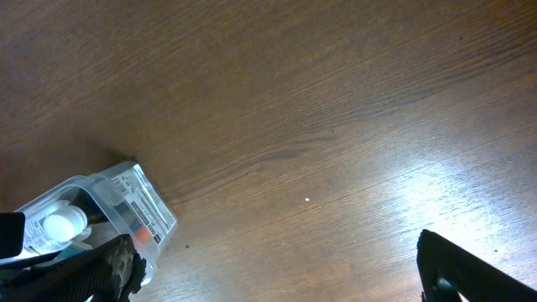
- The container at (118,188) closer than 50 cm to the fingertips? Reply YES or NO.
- YES.
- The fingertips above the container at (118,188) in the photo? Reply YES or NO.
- NO.
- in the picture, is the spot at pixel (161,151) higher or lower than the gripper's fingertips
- Higher.
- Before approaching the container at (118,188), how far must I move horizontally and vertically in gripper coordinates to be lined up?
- 15.8 cm left, 8.5 cm down.
